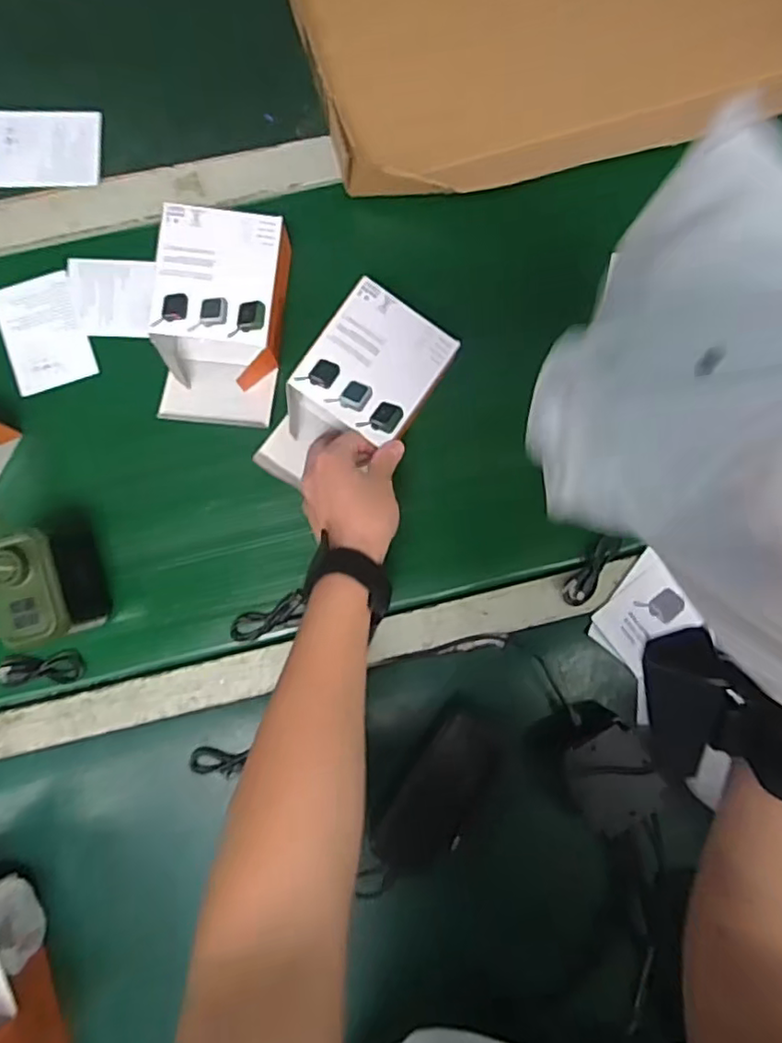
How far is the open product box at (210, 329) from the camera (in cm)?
53.3
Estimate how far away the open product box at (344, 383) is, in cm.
52.7
